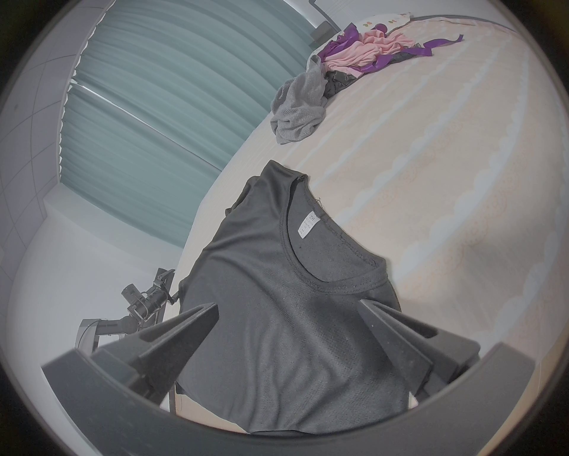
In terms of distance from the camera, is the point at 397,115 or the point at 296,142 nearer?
the point at 397,115

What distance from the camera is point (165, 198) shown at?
1.660 m

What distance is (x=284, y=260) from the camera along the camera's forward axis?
186mm

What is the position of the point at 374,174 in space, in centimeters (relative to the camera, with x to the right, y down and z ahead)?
(9.7, -5.7, 14.6)

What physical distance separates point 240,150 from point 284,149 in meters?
0.864

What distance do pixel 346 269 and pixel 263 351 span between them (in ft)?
0.429

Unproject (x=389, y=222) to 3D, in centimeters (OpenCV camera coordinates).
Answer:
(9.0, -0.4, 11.7)

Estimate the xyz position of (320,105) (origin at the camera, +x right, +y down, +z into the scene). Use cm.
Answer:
(8.7, -29.3, 30.2)

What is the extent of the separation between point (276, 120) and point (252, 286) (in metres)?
0.452

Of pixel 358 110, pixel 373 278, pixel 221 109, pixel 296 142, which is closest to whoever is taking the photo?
pixel 373 278

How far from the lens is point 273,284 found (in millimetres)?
181

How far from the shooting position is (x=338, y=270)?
0.130 meters

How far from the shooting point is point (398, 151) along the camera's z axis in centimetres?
13.1

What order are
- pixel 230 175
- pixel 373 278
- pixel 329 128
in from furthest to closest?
pixel 230 175, pixel 329 128, pixel 373 278

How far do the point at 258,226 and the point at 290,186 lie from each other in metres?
0.088

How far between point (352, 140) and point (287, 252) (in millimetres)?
183

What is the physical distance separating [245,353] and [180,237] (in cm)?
259.8

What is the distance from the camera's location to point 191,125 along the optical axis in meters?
1.175

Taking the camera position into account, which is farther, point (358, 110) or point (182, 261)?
point (182, 261)

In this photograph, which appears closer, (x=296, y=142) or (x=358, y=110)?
(x=358, y=110)

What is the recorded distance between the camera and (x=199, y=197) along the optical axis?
1.754 meters

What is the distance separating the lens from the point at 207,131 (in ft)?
4.111

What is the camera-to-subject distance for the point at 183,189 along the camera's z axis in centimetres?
163.1
